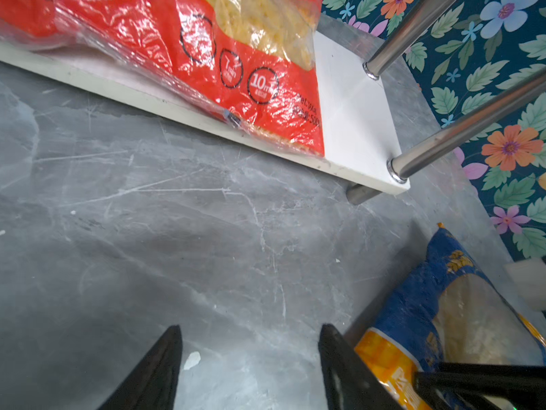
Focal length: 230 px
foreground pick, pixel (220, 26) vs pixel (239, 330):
Pixel (220, 26)
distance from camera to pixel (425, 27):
289 millimetres
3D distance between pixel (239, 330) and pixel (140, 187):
142 millimetres
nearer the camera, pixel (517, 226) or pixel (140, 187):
Pixel (140, 187)
